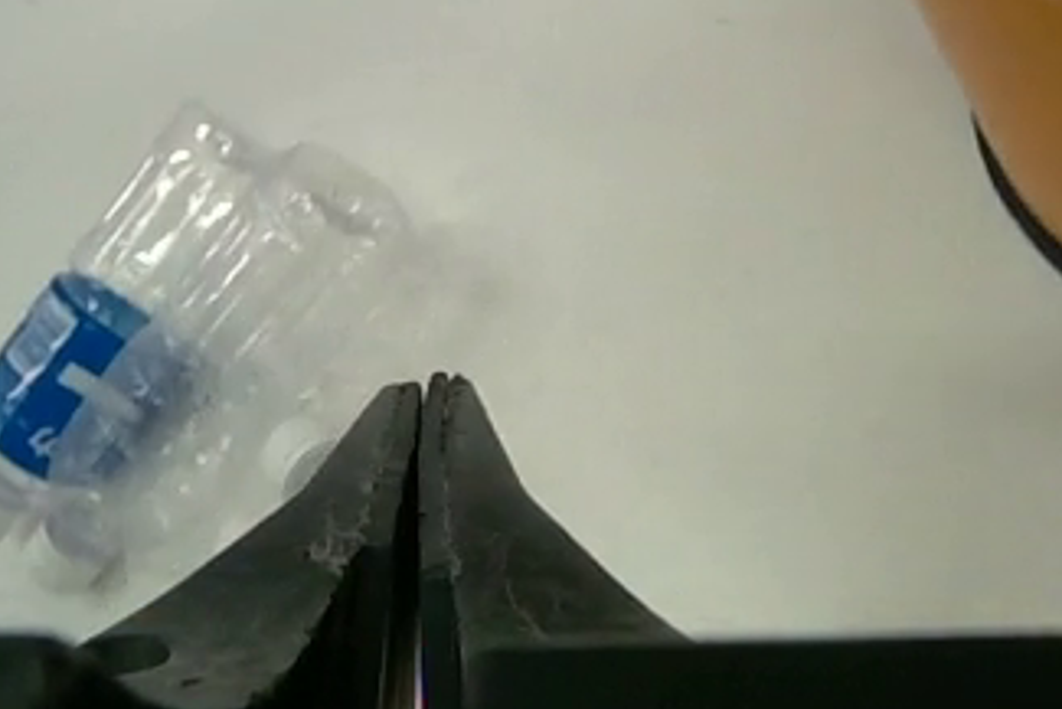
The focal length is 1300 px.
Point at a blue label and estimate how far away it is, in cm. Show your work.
Position in the image: (70, 393)
Opposite edges: (25, 468), (133, 305)
Span in the image = sqrt((133 - 25)^2 + (468 - 305)^2) = 196 px
True span ≈ 7.8 cm
Distance = focal length * true span / span in the image = 1300 * 7.8 / 196 = 51.7 cm
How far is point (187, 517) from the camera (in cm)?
50.8
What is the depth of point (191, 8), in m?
0.706
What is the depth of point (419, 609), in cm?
8.6
